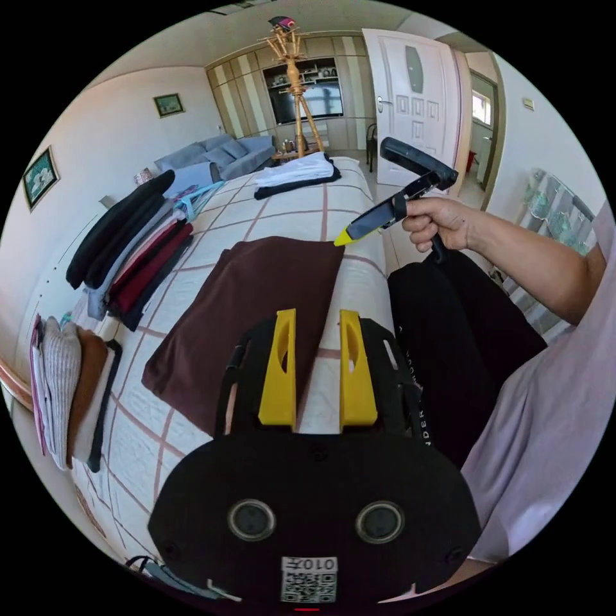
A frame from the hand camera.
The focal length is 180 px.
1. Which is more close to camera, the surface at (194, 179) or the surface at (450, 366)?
surface at (450, 366)
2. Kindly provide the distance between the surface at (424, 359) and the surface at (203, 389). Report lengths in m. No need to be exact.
0.34
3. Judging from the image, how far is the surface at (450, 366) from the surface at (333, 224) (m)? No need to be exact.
0.37
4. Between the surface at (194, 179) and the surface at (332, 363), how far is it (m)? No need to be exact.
2.19
